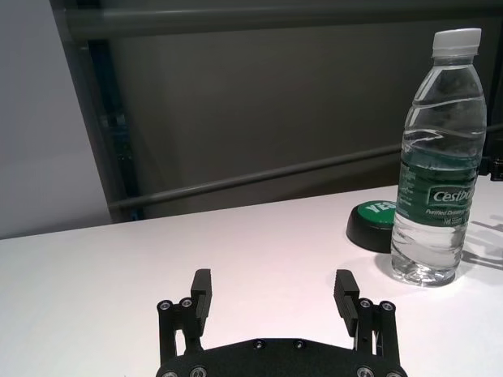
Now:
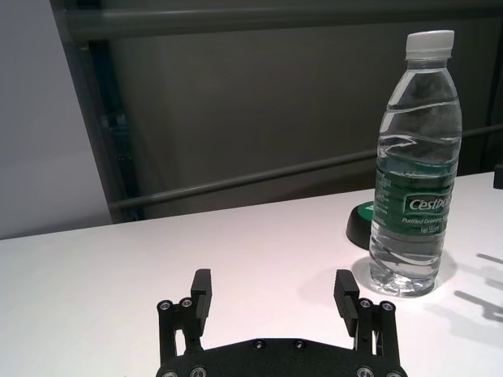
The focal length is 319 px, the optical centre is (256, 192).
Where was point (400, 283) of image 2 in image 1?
[421, 273]
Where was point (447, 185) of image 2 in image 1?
[471, 177]
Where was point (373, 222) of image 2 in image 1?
[396, 214]
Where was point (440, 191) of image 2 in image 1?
[464, 184]
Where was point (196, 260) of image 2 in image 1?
[219, 252]
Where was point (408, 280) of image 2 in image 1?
[429, 271]
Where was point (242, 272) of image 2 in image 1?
[266, 263]
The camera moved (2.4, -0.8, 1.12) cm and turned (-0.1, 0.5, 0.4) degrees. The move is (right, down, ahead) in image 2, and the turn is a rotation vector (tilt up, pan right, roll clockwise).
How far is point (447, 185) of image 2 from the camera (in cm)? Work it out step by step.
Match in image 1: (471, 177)
Lens distortion: small
With the camera's turn undone = (471, 177) rotated by (0.1, -0.5, -0.4) degrees = (467, 175)
Disparity in x = 467 - 447 = 20 px
Pixels from centre = 467 - 256 = 211 px
Depth = (focal length * move right - pixels from centre * move ahead) / disparity = (319 * 2.4 - 211 * 1.12) / 20 = (765.6 - 236.32) / 20 = 529.28 / 20 = 26.5 cm
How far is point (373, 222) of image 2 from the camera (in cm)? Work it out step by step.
Match in image 1: (396, 214)
Lens distortion: small
With the camera's turn undone = (396, 214) rotated by (0.1, -0.5, -0.4) degrees = (393, 212)
Disparity in x = 393 - 373 = 20 px
Pixels from centre = 393 - 256 = 137 px
Depth = (focal length * move right - pixels from centre * move ahead) / disparity = (319 * 2.4 - 137 * 1.12) / 20 = (765.6 - 153.44) / 20 = 612.16 / 20 = 30.6 cm
